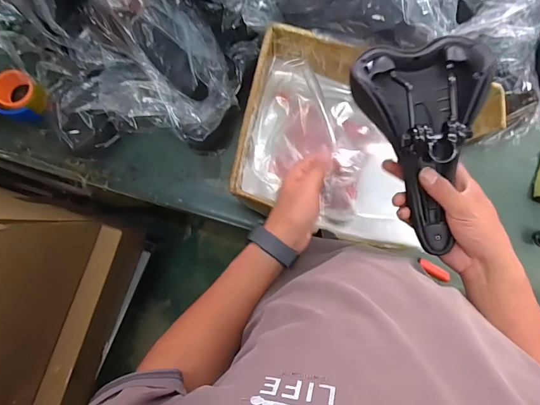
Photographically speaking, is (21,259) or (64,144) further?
(64,144)

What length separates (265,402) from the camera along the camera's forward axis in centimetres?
20.2

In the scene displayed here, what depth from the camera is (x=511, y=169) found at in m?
0.795

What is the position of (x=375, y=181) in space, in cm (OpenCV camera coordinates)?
(21.5, -4.2, 72.7)

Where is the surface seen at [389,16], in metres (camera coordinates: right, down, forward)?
(0.169, -0.264, 0.506)

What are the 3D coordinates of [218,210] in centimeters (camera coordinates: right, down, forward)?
(-11.5, 1.7, 78.5)

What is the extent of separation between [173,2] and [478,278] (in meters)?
0.668

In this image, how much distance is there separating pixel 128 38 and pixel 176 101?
12.7 centimetres

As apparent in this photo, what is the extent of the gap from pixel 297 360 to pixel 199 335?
0.612 feet

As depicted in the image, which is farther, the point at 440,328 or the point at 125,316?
the point at 125,316

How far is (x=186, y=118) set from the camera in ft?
2.230

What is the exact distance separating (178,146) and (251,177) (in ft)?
0.669

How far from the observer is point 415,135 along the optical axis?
387 mm

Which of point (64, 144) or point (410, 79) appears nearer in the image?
point (410, 79)

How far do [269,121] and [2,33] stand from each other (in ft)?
1.807

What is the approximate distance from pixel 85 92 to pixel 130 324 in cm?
76.6

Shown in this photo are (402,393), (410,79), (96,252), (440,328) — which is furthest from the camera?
(96,252)

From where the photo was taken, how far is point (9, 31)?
71.1 centimetres

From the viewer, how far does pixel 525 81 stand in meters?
0.715

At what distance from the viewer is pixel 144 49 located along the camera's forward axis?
0.611m

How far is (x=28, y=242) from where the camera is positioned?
0.652 m

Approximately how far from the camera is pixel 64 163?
0.772 meters

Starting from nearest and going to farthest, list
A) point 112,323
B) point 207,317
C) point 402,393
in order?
1. point 402,393
2. point 207,317
3. point 112,323
